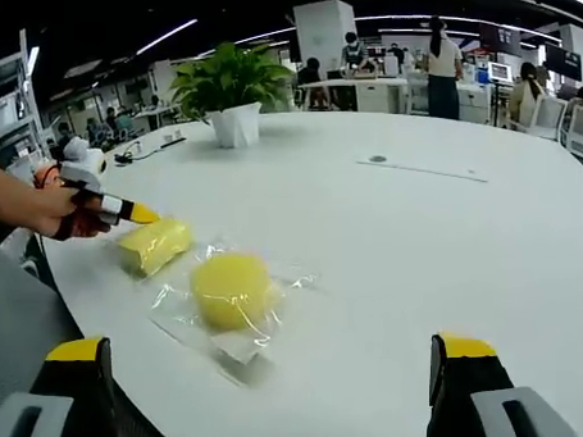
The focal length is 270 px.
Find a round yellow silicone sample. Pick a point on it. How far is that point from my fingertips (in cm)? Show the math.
Where the fingertips would meet: pixel (293, 331), depth: about 12.8 cm
Round yellow silicone sample: pixel (233, 290), depth: about 23.8 cm
Forward = object depth - fingertip depth = 23.8 - 12.8 = 11.0 cm
Right of the fingertips: about -4.5 cm
Down from the fingertips: about 0.7 cm
Distance = sqrt(forward^2 + right^2 + down^2) = sqrt(11.0^2 + (-4.5)^2 + 0.7^2) = 11.9 cm
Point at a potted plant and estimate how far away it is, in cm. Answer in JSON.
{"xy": [224, 89], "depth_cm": 67.6}
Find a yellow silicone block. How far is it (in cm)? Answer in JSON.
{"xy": [154, 245], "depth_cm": 33.4}
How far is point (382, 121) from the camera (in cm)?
87.0
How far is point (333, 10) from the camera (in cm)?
416.7
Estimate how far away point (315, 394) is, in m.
0.177
